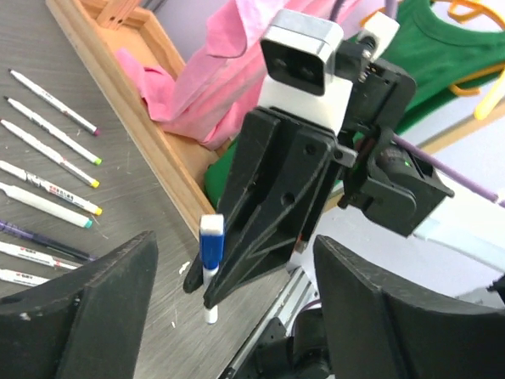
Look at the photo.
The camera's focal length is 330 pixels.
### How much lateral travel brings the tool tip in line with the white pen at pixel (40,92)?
267mm left.

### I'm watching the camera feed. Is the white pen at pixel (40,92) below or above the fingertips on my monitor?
Above.

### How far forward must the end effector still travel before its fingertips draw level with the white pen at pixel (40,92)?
About 312mm.

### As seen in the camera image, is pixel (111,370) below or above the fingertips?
Below.

